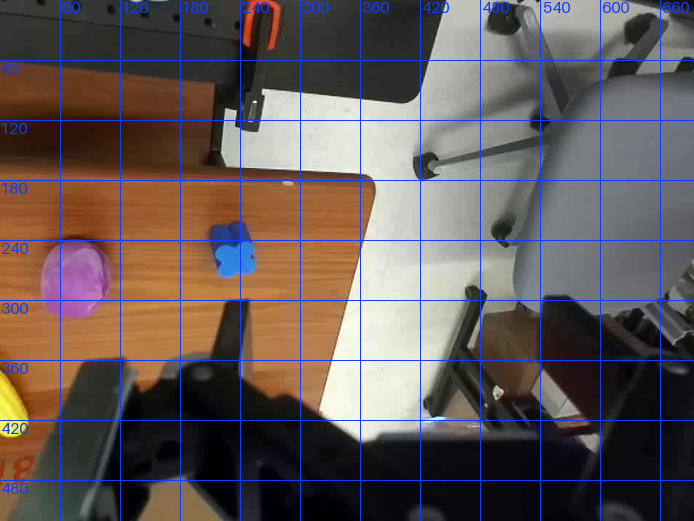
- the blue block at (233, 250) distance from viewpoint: 46 cm
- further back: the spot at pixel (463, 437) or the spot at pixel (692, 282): the spot at pixel (692, 282)
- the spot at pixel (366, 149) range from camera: 126 cm
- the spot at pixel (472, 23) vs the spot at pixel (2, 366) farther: the spot at pixel (472, 23)
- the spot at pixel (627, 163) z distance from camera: 89 cm
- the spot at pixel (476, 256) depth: 155 cm
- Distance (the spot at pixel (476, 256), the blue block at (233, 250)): 118 cm
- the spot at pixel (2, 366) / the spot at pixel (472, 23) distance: 111 cm
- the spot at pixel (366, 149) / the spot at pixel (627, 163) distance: 56 cm
